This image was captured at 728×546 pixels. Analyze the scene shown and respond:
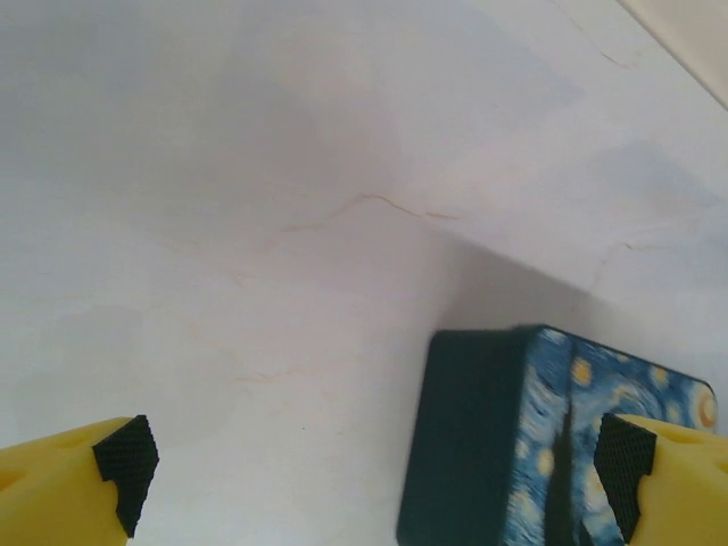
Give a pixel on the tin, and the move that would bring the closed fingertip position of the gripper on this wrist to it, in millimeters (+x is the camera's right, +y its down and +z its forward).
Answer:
[501, 455], offset (57, 44, 99)

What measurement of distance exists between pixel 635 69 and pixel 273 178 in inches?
15.21

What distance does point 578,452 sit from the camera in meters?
0.207

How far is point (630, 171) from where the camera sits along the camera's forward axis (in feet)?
1.293

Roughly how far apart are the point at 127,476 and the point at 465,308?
0.732ft

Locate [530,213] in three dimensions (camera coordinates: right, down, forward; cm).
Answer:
(11.9, -4.2, 32.0)

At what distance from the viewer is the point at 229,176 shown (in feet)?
0.708

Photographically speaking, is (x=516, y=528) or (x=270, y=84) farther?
(x=270, y=84)

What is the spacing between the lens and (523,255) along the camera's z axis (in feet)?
1.024

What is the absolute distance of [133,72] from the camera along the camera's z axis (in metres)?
0.200

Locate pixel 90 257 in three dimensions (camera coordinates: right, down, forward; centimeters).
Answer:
(-11.4, -0.6, 18.4)

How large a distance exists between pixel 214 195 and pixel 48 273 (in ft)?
0.246

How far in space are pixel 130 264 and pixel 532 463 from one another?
0.193m

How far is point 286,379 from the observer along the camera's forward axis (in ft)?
0.717

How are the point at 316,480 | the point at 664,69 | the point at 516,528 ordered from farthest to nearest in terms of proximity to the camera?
the point at 664,69 → the point at 316,480 → the point at 516,528

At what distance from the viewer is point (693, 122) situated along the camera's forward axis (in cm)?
46.5

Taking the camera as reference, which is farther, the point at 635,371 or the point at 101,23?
the point at 635,371

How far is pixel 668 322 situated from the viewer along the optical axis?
397mm
